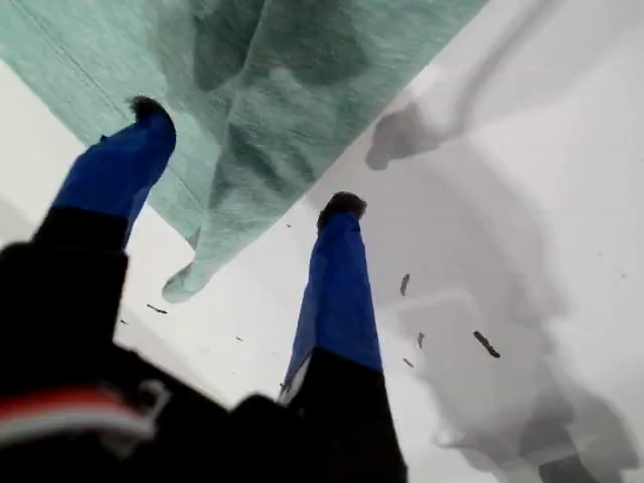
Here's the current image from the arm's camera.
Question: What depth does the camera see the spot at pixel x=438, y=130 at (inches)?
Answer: Approx. 5.8 in

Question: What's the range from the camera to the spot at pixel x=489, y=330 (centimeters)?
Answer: Approx. 19.3 cm

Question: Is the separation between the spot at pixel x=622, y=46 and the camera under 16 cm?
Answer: Yes

